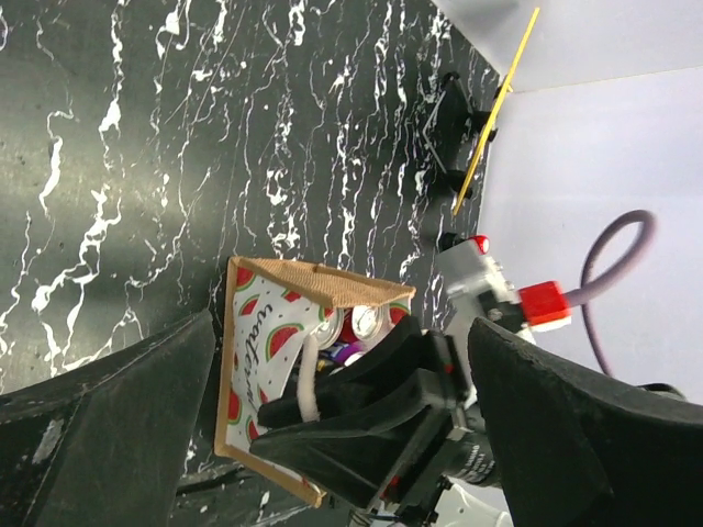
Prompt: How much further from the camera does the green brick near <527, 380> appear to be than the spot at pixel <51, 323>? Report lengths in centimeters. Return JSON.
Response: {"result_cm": null}

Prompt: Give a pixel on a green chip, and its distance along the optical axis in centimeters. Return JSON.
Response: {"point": null, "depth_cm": null}

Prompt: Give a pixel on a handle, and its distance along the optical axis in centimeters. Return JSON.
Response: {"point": [309, 377], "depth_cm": 28.2}

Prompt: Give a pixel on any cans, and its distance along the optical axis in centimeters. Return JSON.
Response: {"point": [363, 321], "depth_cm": 46.2}

